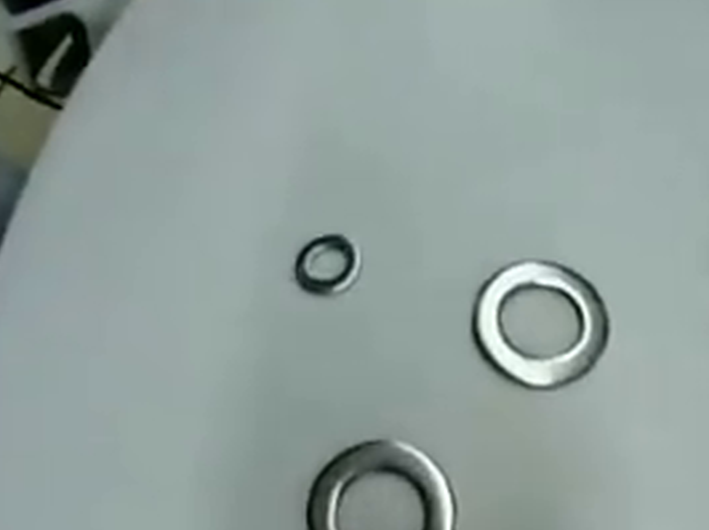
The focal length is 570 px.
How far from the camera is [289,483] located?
0.128m

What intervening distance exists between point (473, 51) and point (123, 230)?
0.137m

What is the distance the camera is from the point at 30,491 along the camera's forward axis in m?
0.140

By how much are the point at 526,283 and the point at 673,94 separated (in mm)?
105

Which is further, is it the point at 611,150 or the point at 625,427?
the point at 611,150

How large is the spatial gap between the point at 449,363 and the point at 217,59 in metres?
0.165

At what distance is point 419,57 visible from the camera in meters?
0.202

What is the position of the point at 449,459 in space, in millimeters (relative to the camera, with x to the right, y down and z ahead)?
(22, 45, 124)

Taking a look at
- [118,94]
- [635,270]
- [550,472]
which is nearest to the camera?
[550,472]

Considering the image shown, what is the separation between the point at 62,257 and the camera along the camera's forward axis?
18.4 centimetres

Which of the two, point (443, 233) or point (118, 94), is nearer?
point (443, 233)

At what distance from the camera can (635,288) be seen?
0.140m

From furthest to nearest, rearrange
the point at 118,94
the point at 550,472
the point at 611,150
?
the point at 118,94, the point at 611,150, the point at 550,472

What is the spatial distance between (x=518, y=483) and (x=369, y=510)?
3.5 centimetres

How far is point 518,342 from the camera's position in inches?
5.38

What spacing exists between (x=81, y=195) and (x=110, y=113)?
4.5 centimetres

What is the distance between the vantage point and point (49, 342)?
166 millimetres

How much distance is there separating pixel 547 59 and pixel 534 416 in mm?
136

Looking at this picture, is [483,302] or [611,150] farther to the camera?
[611,150]

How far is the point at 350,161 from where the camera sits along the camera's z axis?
0.178m

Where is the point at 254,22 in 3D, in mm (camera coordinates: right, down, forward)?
(-47, -111, 236)

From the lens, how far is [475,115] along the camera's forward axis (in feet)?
0.595

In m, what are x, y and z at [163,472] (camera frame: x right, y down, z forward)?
(-0.052, 0.051, 0.135)
